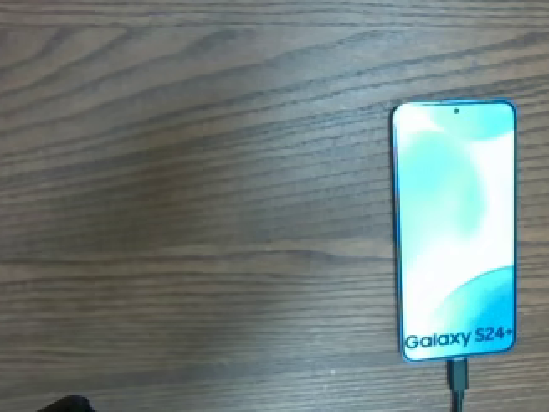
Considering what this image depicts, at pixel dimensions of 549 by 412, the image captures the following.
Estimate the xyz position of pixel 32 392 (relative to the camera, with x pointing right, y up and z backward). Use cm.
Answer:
(-13.7, -10.8, -33.3)

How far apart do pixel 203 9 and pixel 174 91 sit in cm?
4.7

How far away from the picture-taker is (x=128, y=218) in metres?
0.32

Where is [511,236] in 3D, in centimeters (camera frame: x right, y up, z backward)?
(14.5, -1.9, -31.6)

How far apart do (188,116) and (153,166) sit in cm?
3.4

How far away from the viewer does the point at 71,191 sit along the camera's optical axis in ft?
1.05

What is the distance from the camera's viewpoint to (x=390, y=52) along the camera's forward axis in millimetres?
312

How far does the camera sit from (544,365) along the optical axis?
33.6 cm

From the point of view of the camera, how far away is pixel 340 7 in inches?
12.15

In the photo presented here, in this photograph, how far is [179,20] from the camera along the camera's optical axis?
30.9 centimetres

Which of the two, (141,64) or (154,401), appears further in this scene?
(154,401)

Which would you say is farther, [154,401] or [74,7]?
[154,401]

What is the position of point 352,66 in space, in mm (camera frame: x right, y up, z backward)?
(45, 80, -312)

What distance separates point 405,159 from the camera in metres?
0.31

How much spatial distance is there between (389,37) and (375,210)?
0.327ft

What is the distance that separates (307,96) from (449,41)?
90 mm

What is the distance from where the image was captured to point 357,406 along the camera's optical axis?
33.7cm

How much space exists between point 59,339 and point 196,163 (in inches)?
5.02

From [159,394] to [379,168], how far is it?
0.616 feet

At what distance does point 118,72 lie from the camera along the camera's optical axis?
31.2 cm
